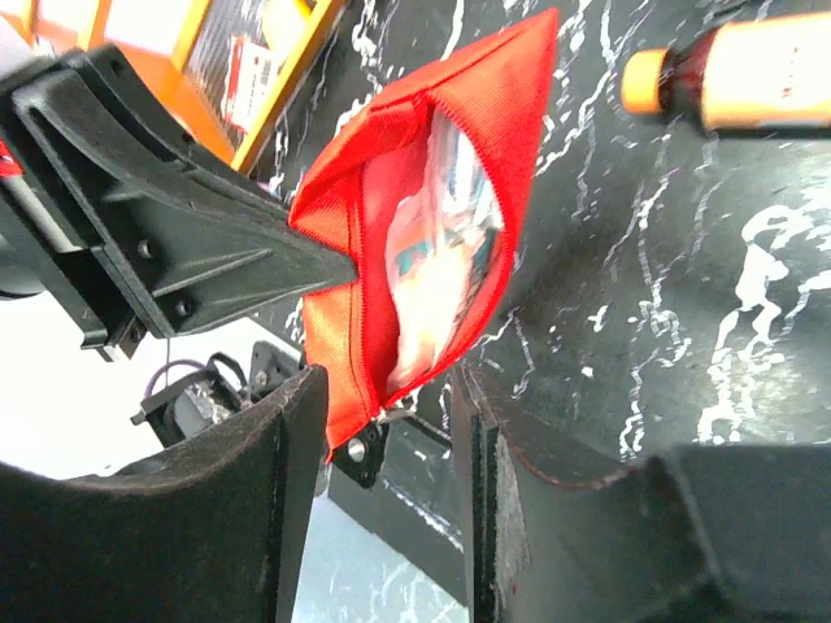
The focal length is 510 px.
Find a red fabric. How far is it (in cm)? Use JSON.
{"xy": [491, 85], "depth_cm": 17.4}
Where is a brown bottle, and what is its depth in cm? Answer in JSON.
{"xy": [751, 74], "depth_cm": 21.0}
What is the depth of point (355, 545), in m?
0.486
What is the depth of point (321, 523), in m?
0.519
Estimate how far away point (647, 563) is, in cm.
4.3
